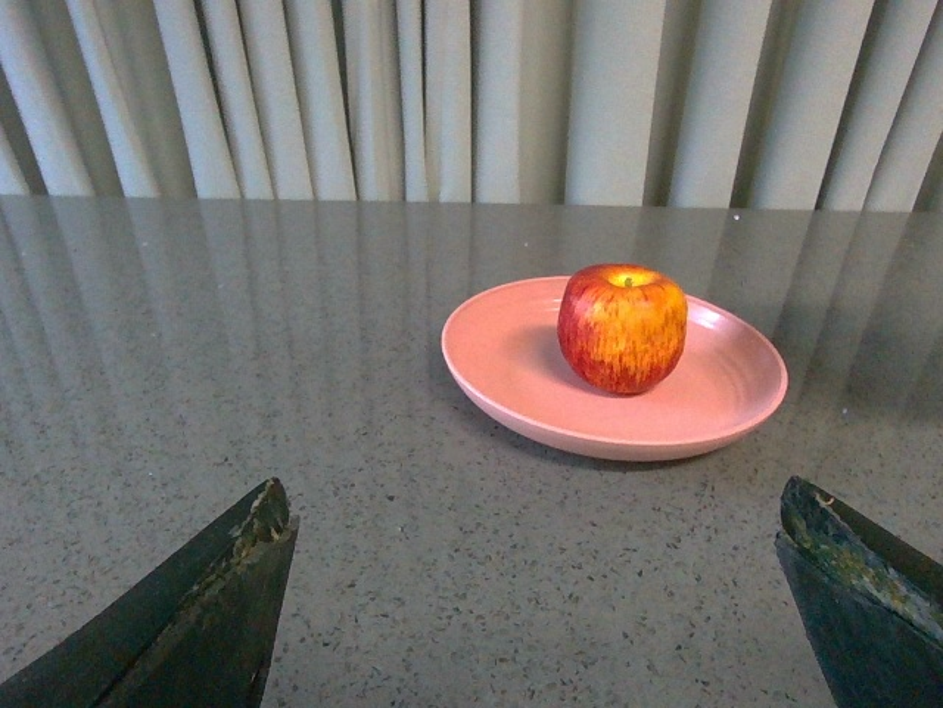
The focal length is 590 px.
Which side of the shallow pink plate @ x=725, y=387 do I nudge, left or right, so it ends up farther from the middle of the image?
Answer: left
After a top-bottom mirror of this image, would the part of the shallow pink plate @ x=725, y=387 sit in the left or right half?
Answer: right
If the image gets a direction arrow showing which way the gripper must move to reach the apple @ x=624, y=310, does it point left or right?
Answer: right
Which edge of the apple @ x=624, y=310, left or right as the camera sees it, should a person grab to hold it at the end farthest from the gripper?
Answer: right
